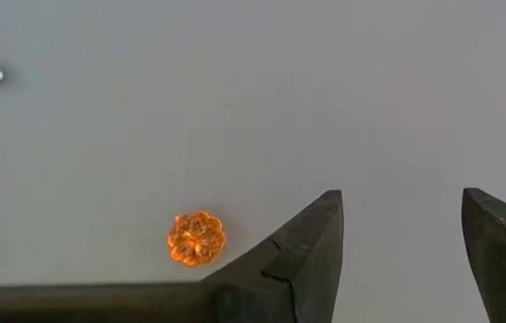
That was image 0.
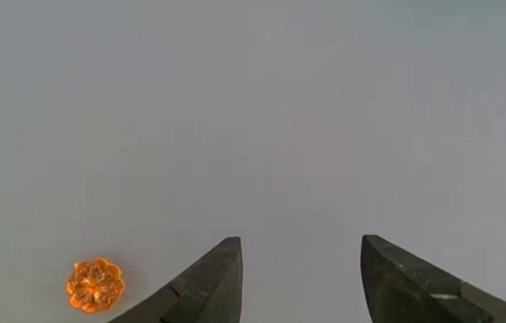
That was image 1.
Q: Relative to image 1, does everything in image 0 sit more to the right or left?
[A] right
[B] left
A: A
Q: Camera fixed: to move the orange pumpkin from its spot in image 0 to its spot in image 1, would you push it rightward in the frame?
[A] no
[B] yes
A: A
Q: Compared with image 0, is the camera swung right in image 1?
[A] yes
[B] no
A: A
